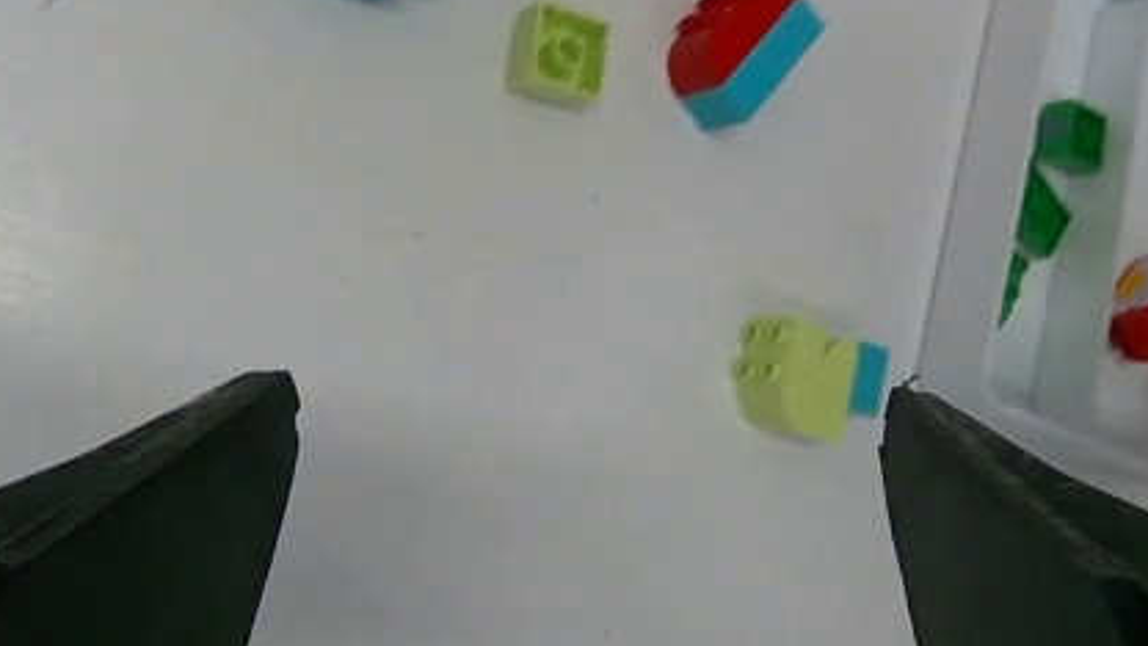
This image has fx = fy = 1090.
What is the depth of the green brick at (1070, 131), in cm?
57.5
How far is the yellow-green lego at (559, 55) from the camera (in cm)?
42.7
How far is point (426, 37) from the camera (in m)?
0.408
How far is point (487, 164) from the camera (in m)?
0.419
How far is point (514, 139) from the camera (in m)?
0.426
